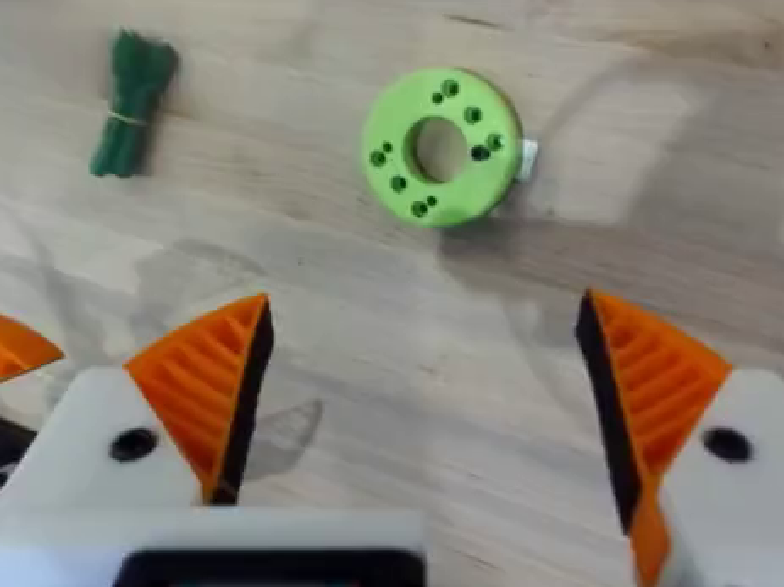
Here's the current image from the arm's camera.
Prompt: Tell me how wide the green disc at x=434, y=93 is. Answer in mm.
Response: Around 90mm, I'd say.

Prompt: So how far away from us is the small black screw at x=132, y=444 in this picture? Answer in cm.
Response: 11.5cm from the camera.

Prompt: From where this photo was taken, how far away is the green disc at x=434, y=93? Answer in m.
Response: The camera is 0.340m from the green disc at x=434, y=93.

